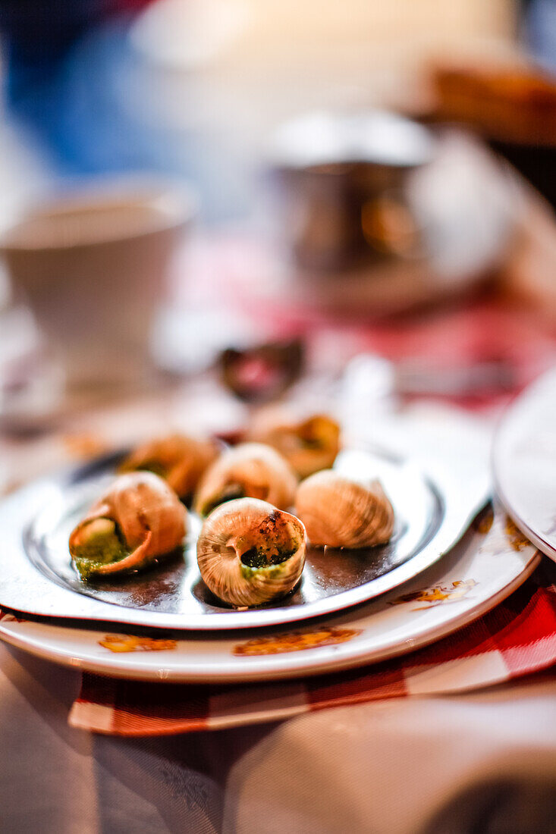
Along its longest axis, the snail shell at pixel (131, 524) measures 4 cm.
